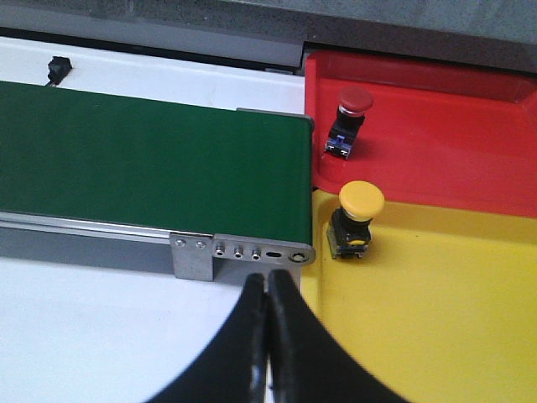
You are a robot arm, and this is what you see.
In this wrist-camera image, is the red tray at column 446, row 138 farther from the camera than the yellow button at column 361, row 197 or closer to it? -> Farther.
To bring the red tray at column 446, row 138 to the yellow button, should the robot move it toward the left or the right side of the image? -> Left.
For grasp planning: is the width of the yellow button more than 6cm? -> No.
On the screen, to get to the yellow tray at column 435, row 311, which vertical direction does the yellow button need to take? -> Down.
